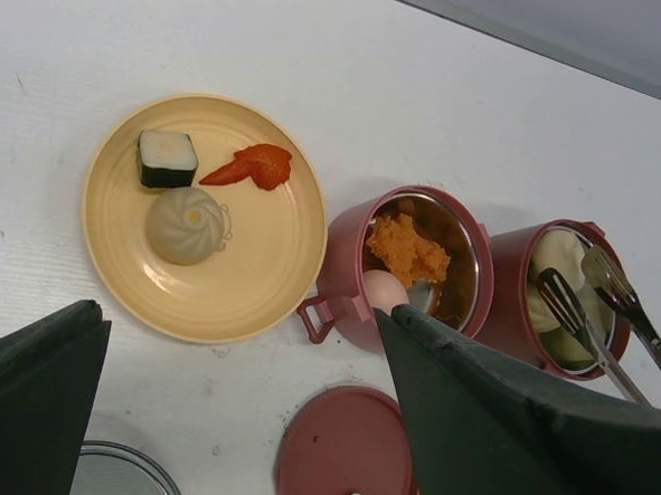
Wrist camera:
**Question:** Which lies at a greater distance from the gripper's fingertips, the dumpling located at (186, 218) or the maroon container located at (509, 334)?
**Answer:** The maroon container

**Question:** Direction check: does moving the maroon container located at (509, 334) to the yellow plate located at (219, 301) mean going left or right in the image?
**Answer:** Left

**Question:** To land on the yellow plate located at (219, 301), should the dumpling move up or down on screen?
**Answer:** Down

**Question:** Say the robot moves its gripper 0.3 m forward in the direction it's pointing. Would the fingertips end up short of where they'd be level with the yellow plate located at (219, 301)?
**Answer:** No

